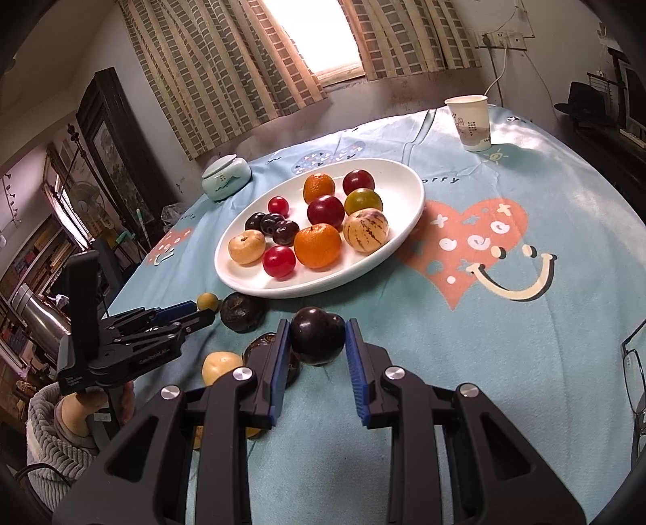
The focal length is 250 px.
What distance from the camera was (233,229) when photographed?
333 millimetres

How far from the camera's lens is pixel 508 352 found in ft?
0.379

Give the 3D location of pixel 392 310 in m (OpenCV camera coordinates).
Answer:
(0.055, 0.035, 0.181)

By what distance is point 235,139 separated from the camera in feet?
3.897

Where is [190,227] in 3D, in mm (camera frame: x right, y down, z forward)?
(-313, -87, 541)

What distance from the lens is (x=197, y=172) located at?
1.384m

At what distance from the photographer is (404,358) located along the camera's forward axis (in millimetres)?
148

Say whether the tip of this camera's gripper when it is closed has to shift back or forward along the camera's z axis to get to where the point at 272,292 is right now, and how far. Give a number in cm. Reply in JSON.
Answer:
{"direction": "forward", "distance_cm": 6.6}

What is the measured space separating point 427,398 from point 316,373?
118 millimetres

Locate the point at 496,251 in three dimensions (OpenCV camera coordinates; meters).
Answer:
(0.149, -0.010, 0.171)

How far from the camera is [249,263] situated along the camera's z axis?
0.943 feet

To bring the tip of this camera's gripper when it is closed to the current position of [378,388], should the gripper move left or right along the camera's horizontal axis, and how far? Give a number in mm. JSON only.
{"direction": "right", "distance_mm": 18}

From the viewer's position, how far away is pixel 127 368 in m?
0.131

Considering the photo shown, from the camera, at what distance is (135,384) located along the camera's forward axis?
220 millimetres

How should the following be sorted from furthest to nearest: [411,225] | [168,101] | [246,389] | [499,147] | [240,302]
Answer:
[168,101] → [499,147] → [240,302] → [411,225] → [246,389]

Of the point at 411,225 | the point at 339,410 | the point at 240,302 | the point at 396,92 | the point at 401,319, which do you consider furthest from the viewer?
the point at 396,92

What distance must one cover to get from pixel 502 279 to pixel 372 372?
144 millimetres

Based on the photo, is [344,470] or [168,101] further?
[168,101]

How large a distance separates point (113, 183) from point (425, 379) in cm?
217.4

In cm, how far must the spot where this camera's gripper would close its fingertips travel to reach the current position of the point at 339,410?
6.0

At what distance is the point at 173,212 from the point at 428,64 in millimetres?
1354

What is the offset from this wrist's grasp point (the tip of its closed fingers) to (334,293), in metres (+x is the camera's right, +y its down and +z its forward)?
(0.012, -0.011, 0.086)

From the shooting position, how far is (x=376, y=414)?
0.062 m

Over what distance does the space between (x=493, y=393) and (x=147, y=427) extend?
0.163 metres

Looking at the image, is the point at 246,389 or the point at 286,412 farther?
the point at 286,412

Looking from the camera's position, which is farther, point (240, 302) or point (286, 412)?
point (240, 302)

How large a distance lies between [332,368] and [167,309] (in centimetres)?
19.4
